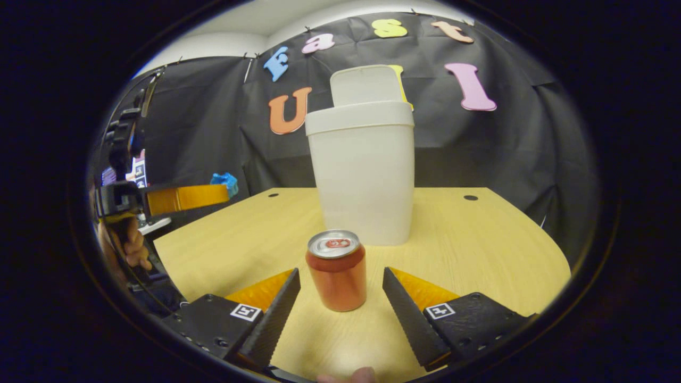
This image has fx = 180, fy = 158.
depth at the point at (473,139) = 19 inches
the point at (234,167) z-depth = 36 inches
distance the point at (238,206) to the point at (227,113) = 31 inches
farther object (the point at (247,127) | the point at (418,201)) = the point at (247,127)
